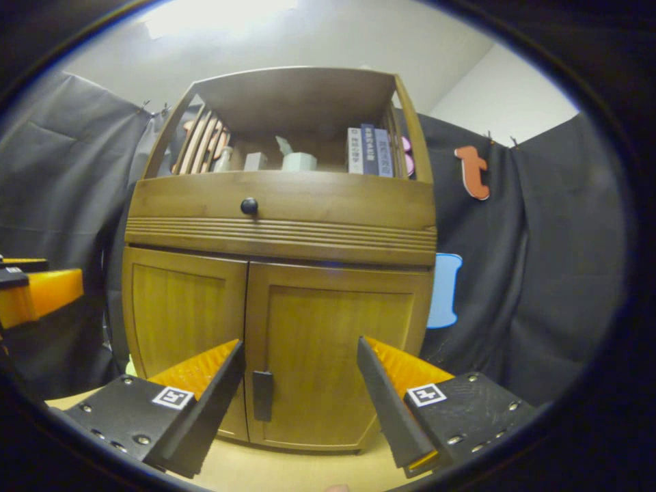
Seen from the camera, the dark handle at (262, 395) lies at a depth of 29 cm.
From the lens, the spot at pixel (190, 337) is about 30 cm away.
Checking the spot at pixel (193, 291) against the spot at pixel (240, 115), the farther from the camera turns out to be the spot at pixel (240, 115).
